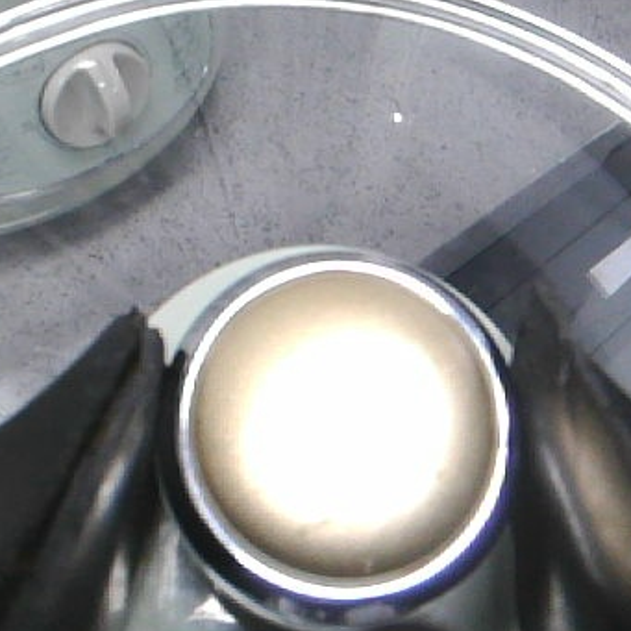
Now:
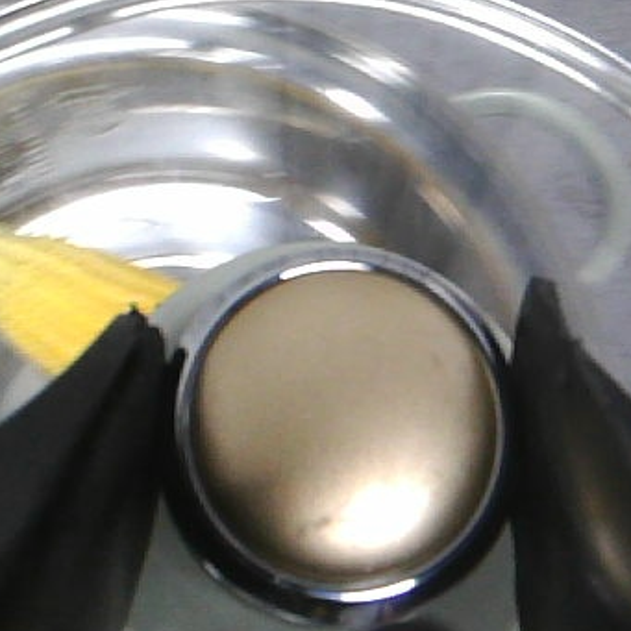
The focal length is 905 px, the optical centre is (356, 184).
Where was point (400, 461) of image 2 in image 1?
moved
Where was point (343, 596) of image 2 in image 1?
moved
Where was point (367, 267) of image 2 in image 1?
moved
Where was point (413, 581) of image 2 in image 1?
moved
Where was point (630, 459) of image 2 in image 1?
on the gripper
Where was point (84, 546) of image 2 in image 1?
on the gripper
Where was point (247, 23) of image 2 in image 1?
out of view
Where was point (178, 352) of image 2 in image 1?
on the gripper
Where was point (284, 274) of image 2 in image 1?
moved
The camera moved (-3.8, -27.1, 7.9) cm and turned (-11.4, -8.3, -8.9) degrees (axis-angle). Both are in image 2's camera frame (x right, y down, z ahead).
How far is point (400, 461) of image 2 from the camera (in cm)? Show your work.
Same point in image 1: it moved, so can't triangulate
Estimated depth ≈ 10.2 cm
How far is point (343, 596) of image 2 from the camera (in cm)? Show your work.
Same point in image 1: it moved, so can't triangulate
Estimated depth ≈ 9.7 cm
